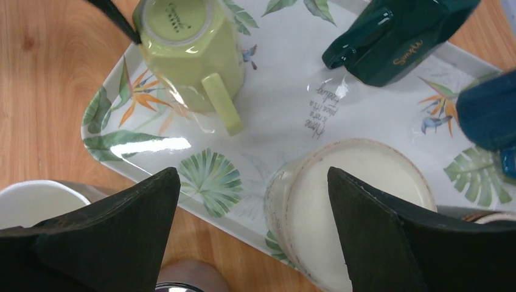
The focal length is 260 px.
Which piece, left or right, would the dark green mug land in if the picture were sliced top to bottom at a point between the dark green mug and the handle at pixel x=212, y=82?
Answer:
right
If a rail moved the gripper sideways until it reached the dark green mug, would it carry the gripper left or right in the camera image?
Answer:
right
